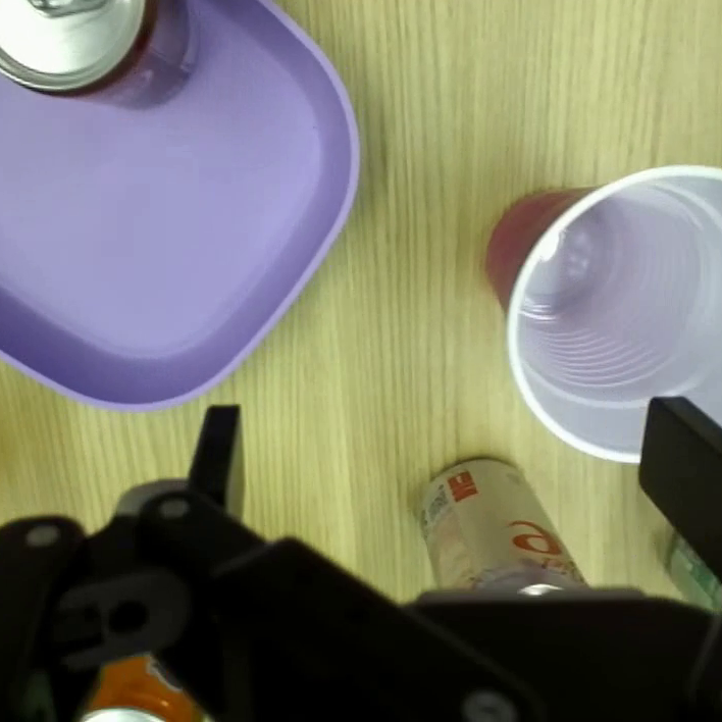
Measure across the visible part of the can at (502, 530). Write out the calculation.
Physical size ≈ 5.4 cm
Endpoints: (428, 552), (546, 517)
Size in the image = √((546 - 428)² + (552 - 517)²) = 123 px
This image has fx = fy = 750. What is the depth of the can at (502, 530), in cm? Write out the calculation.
Depth = focal length × physical size / size in the image = 750 × 5.4 / 123 = 32.9 cm
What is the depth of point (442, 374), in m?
0.357
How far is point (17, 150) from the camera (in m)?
0.327
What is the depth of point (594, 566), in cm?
38.4
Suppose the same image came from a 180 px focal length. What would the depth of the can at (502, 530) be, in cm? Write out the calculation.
Depth = focal length × physical size / size in the image = 180 × 5.4 / 123 = 7.9 cm
